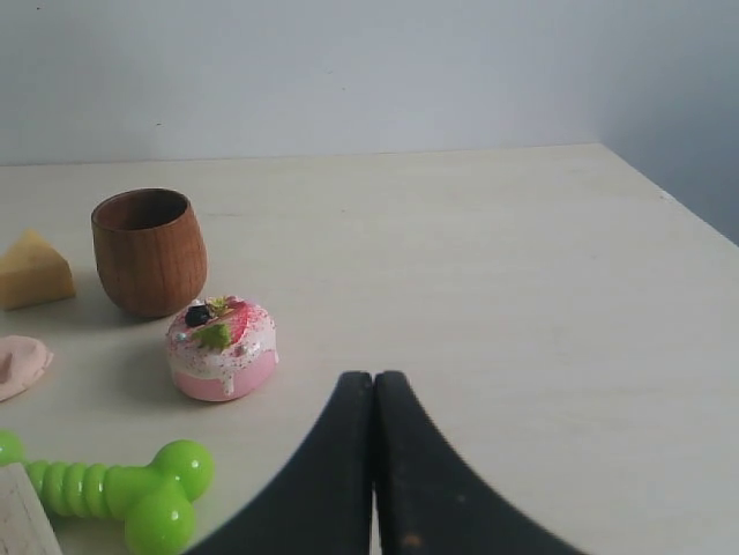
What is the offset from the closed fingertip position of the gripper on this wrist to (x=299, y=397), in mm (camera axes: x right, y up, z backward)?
(-44, -55, -239)

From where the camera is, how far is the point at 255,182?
62.3cm

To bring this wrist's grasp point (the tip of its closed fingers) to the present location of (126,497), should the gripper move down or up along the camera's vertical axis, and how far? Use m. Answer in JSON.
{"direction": "down", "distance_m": 0.080}

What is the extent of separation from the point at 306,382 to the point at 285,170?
13.29 inches

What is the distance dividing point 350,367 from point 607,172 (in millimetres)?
440

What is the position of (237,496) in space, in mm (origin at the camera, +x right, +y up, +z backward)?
(-68, -126, -300)

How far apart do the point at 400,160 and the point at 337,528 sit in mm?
636

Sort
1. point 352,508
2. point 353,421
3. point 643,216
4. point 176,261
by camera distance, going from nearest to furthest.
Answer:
point 352,508
point 353,421
point 176,261
point 643,216

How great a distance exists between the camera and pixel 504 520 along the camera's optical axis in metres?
0.067

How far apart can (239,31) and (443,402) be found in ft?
1.464

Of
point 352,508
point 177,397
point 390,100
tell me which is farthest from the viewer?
point 390,100

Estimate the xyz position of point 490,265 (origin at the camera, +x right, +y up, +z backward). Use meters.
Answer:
(0.106, -0.009, -0.493)

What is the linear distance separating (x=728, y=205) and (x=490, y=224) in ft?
1.582

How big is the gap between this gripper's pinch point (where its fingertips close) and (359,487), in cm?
4.5

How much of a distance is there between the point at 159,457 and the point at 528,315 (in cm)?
27.5

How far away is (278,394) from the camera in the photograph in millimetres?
359

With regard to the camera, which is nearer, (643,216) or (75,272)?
(75,272)

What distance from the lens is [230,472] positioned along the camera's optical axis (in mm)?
312

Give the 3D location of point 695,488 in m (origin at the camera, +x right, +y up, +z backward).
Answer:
(0.176, -0.125, -0.309)

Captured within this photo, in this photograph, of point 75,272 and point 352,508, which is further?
point 75,272

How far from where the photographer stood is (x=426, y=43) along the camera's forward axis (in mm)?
635

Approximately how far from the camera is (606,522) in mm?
291

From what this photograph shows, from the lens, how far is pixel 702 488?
0.309 meters

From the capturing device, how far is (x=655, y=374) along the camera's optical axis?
383mm

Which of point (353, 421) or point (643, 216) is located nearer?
point (353, 421)

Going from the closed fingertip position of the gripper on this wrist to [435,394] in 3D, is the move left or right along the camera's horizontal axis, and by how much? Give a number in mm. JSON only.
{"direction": "right", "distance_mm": 42}

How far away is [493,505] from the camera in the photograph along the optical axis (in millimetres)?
71
